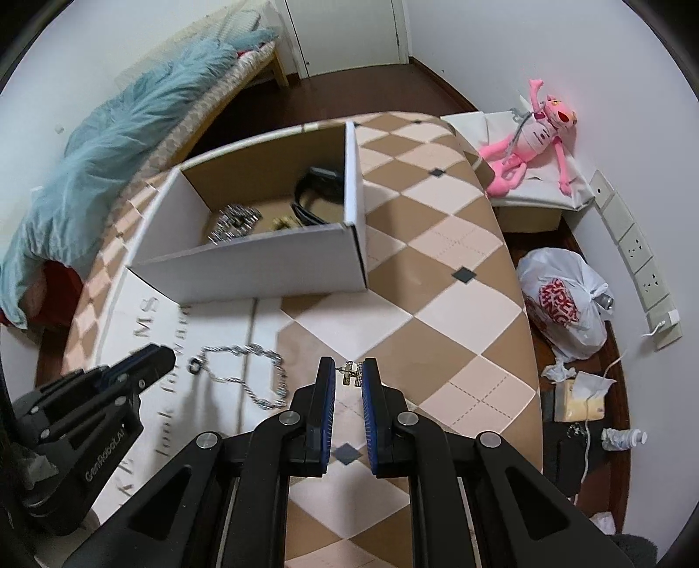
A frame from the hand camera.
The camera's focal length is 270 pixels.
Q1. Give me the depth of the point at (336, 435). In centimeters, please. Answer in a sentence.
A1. The camera sees the point at (336, 435) at a depth of 15.2 centimeters.

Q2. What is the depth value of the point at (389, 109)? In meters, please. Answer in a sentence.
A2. The distance between the lens and the point at (389, 109) is 1.173 meters.

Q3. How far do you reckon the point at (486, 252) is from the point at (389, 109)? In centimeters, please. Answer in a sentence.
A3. In the real scene, the point at (486, 252) and the point at (389, 109) are separated by 138.4 centimeters, point to point.

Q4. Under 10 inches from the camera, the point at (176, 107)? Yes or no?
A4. No.

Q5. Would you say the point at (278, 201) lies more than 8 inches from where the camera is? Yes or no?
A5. Yes.

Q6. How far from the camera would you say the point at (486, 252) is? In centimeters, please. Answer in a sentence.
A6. The z-distance from the camera to the point at (486, 252) is 19.0 centimeters.

